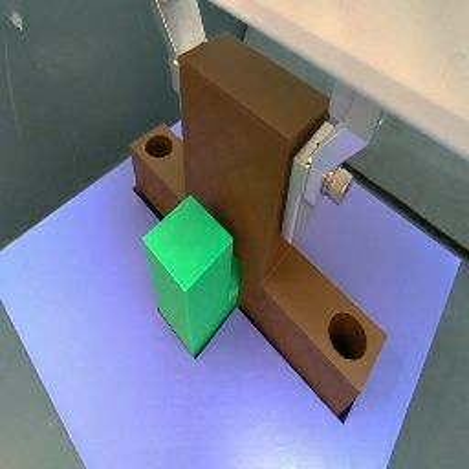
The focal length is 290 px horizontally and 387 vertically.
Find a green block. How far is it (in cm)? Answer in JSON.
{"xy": [195, 268], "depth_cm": 12.5}
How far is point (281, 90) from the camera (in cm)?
11.2
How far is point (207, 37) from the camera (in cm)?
34.2
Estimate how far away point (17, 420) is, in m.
0.187
